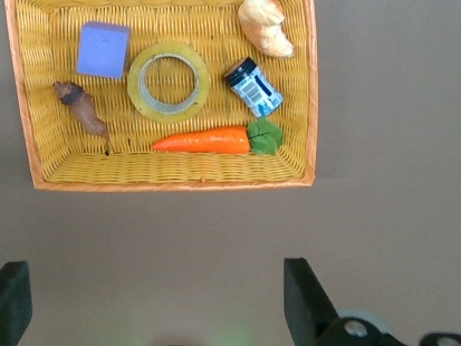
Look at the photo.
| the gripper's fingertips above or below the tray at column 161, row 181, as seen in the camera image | below |
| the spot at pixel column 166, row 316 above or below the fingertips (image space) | below |
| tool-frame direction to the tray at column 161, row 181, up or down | down |
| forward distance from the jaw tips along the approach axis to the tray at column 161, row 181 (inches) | 17.1 |
